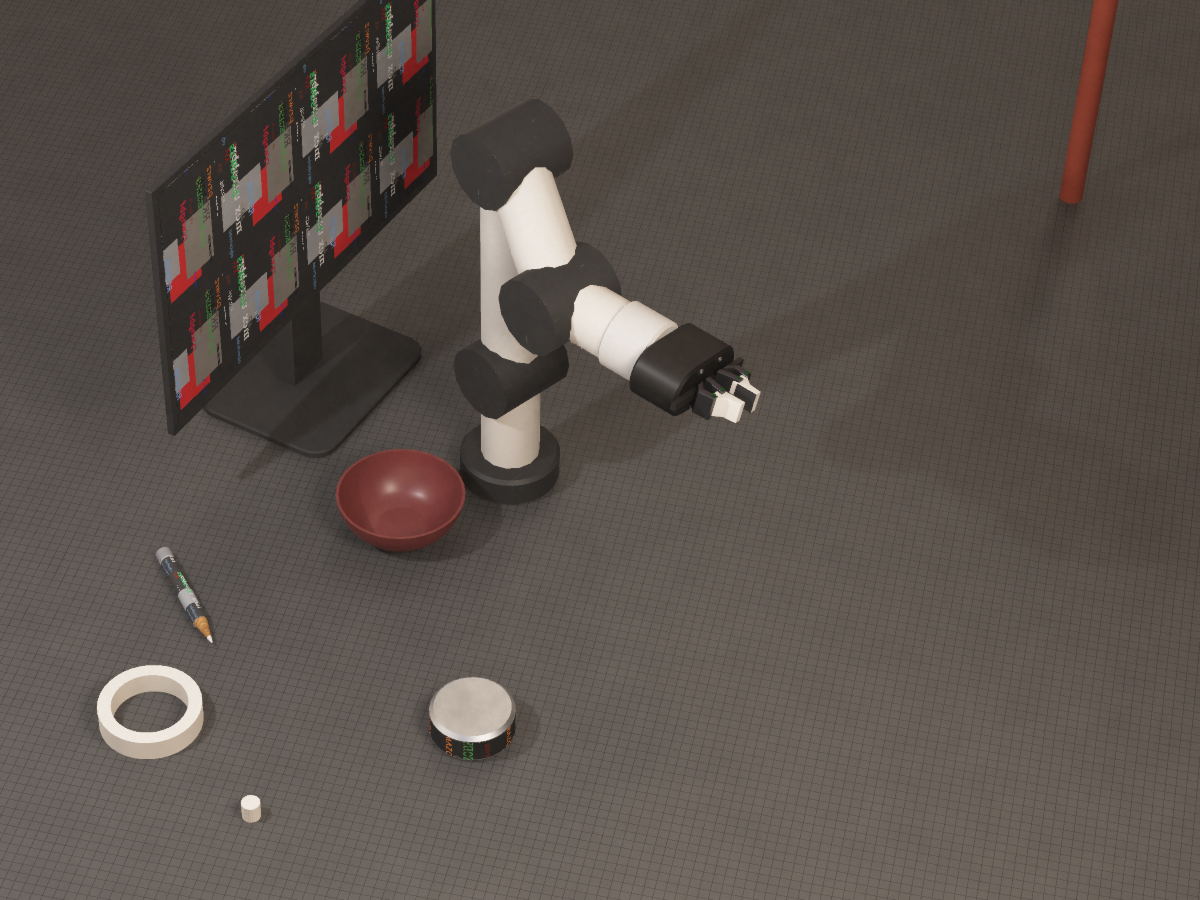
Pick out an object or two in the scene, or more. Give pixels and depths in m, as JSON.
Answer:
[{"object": "marker", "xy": [184, 591], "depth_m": 2.981}, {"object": "cap", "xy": [251, 808], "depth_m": 2.771}]

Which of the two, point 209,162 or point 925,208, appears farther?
point 925,208

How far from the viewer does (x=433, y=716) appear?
2.844 meters

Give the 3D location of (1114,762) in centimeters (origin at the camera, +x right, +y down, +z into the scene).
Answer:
(50.8, 30.8, 287.2)

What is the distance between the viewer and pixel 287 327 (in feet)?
10.399

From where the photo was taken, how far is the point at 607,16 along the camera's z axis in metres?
3.779

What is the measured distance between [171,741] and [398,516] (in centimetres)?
39.1

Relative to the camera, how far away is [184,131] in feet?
11.718

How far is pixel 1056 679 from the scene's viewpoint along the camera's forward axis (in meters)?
2.951

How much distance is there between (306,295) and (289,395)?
0.421 ft

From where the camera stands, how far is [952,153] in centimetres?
358.8

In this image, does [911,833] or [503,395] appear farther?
[503,395]

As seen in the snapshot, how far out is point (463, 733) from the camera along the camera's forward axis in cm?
282.7

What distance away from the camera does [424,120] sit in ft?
10.653

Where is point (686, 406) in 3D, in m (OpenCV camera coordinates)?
(0.082, -0.041, 2.771)

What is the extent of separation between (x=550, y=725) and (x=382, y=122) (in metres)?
0.710

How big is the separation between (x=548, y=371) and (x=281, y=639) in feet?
1.282

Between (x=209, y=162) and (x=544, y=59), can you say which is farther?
(x=544, y=59)
